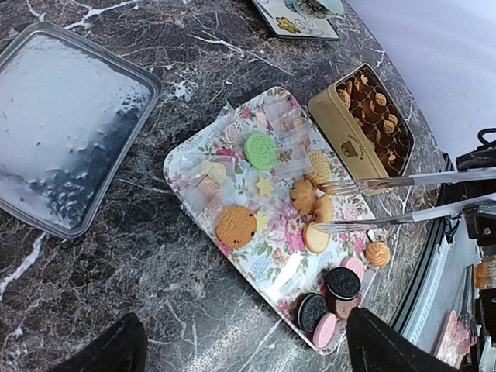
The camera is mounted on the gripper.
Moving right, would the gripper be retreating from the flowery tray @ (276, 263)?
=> Nope
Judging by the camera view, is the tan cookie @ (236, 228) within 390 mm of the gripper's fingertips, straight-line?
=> Yep
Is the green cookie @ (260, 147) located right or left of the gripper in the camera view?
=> Right
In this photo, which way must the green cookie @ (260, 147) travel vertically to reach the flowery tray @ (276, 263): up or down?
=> Down
